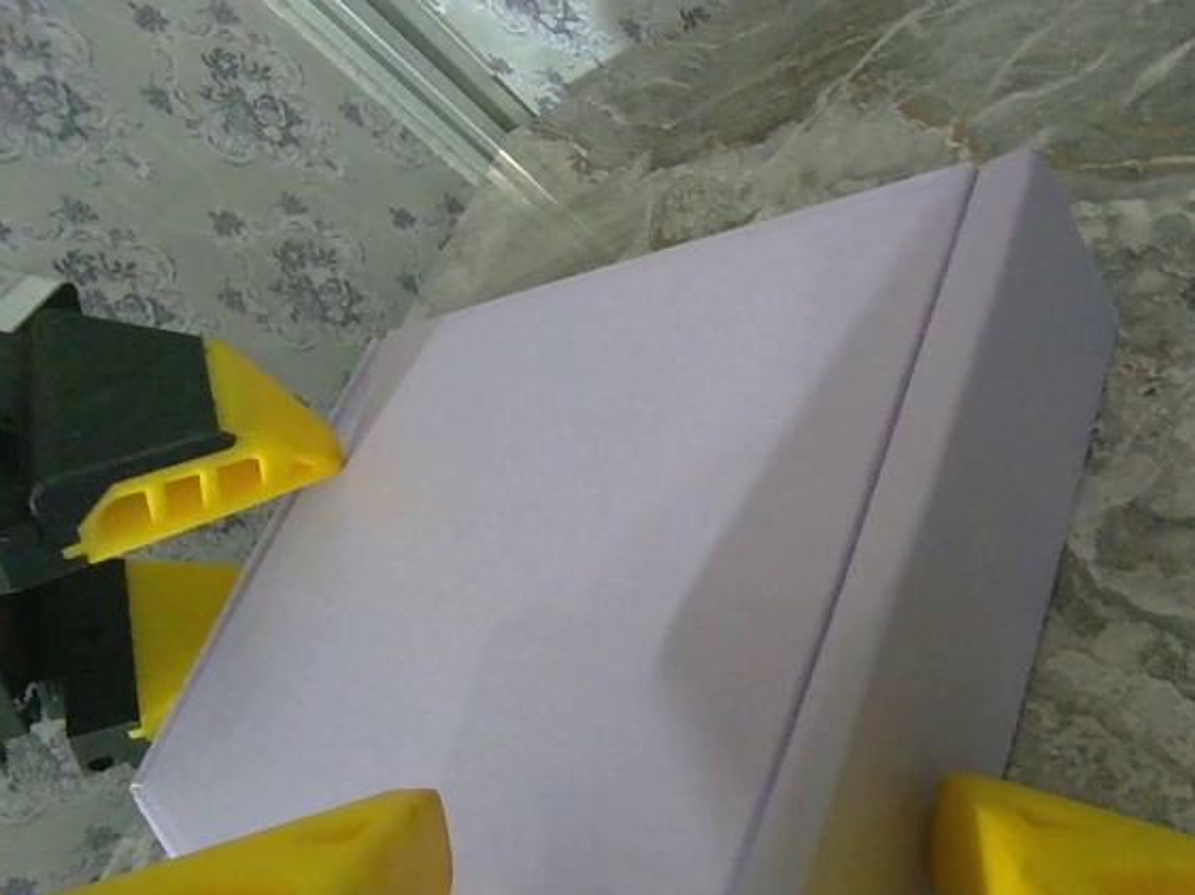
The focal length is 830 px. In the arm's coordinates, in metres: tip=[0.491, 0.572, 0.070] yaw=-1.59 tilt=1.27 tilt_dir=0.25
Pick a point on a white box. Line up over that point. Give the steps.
White box: at (668, 575)
Spot straight below the gripper: (688, 825)
Gap right in the image ≈ 0.001 m
Gap up in the image ≈ 0.032 m
Image right, in the arm's axes = (cos(yaw), sin(yaw)) = (cos(-1.59), sin(-1.59)) = (-0.019, -1.000)
Image up, in the arm's axes = (-sin(yaw), cos(yaw)) = (1.000, -0.019)
Move = gap right × image right + gap up × image up = 0.001 × (-0.019, -1.000) + 0.032 × (1.000, -0.019) = (0.032, -0.002) m
Goal = tip + move = (0.491, 0.572) + (0.032, -0.002) = (0.523, 0.570) m
Length of the move = √(0.032² + (-0.002)²) = 0.032 m
Already lined up (within 0.02 m)? 0.032 ≥ 0.02, so no
